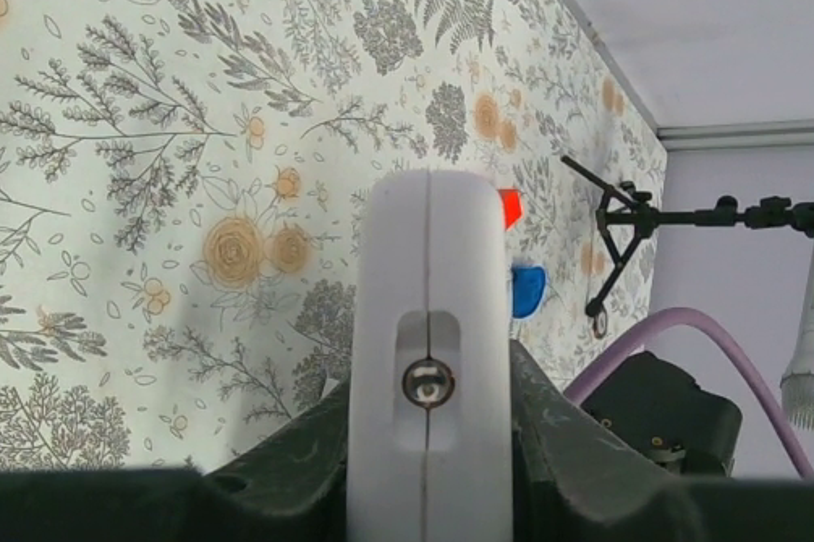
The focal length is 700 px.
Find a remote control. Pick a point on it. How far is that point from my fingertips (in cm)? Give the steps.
Where the fingertips would meet: at (452, 352), depth ≈ 14.9 cm
Remote control: at (428, 306), depth ≈ 7.4 cm
Ahead = object depth − fingertip depth = 7.4 − 14.9 = -7.5 cm
Right of the fingertips ≈ -0.2 cm
Down from the fingertips ≈ -1.4 cm
Distance = √(ahead² + right² + down²) = √((-7.5)² + (-0.2)² + (-1.4)²) = 7.6 cm
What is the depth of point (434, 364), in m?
0.073
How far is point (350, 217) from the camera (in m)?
0.457
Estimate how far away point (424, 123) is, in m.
0.523
